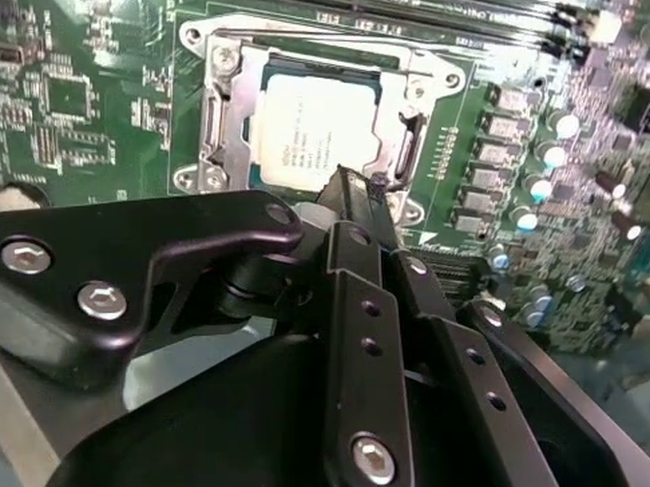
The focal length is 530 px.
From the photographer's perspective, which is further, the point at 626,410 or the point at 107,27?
the point at 626,410

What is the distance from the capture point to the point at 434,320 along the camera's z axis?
0.332 ft

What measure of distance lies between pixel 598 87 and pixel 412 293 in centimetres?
13.6

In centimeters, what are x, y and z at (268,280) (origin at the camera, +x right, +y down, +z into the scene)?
(-1.2, 0.8, 10.9)

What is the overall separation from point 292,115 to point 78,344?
13.9cm

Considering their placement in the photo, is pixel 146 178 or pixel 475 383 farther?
pixel 146 178

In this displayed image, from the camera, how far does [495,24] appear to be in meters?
0.18

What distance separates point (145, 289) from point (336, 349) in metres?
0.03

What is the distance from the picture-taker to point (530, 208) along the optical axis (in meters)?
0.22

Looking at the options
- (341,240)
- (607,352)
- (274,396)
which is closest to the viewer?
(274,396)

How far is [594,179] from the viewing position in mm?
215

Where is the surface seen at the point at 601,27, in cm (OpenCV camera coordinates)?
(8.8, -6.9, 16.9)

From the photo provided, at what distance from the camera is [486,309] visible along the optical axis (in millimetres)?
120

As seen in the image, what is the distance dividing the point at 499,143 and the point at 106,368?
0.17 m

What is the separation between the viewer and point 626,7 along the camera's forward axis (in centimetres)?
18.1

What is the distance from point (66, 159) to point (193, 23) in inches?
2.98

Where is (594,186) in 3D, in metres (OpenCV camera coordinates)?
(0.109, -0.023, 0.216)

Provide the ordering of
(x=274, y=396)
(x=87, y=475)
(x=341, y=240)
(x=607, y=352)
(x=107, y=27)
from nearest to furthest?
(x=87, y=475)
(x=274, y=396)
(x=341, y=240)
(x=107, y=27)
(x=607, y=352)

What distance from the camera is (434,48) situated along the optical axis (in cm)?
18.6

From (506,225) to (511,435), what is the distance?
0.16 m

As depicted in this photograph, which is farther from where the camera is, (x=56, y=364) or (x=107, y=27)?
(x=107, y=27)

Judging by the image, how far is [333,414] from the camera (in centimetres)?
6.7

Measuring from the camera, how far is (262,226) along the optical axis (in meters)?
0.10
